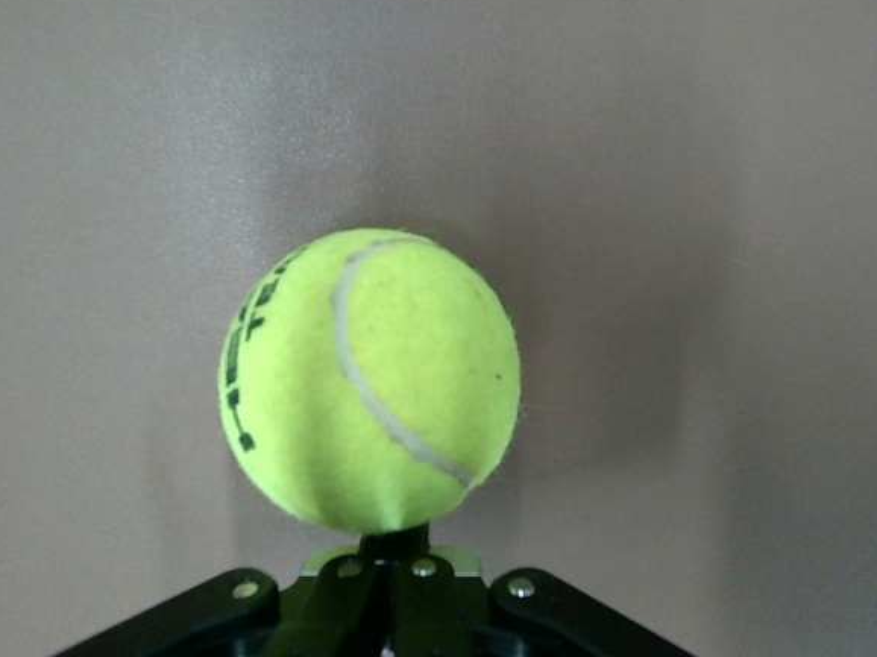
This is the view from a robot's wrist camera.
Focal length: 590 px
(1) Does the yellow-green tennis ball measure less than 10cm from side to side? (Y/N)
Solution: Y
